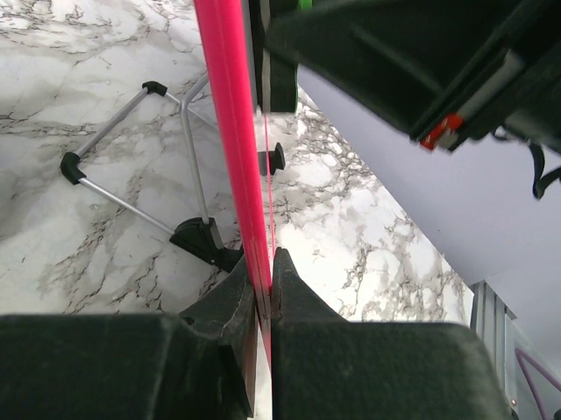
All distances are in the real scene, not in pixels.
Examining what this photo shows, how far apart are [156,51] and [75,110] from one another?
14.7 centimetres

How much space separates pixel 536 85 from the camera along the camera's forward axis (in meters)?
0.128

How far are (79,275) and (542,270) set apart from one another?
0.645m

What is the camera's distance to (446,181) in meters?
0.560

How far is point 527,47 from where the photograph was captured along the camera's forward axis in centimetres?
12.6

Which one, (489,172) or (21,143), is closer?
(21,143)

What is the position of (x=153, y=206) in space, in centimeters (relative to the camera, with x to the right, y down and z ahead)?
(-10.9, -0.6, 29.0)

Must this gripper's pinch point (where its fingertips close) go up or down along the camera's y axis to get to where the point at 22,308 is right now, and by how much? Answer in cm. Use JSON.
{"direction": "down", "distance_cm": 3.7}

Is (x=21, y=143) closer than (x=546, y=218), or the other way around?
(x=21, y=143)

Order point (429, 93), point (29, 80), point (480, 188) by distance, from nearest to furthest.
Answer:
1. point (429, 93)
2. point (29, 80)
3. point (480, 188)

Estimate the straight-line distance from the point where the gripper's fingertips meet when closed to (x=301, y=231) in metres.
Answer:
0.242

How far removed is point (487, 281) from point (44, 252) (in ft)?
2.149

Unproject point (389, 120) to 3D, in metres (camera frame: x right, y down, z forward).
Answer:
(0.049, -0.043, 0.157)

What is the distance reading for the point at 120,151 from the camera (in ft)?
0.973

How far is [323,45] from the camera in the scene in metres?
0.147

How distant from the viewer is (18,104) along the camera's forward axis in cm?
26.2

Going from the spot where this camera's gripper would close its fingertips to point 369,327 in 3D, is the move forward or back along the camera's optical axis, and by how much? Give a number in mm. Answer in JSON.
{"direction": "back", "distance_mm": 115}

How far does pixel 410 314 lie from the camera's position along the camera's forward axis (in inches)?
17.21

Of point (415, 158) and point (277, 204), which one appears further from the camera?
point (415, 158)

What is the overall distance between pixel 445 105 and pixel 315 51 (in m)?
0.061

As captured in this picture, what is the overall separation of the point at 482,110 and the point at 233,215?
0.242 m

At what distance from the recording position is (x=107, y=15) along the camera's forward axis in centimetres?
37.3

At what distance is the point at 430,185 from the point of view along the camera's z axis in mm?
576

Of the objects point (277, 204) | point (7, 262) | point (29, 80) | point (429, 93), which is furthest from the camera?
point (277, 204)

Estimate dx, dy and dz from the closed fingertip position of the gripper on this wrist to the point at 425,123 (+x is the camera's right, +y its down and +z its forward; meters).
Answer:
(0.070, -0.059, 0.003)

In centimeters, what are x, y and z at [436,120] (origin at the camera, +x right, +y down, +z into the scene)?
(6.6, -4.1, 14.7)

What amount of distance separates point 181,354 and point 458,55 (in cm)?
15.3
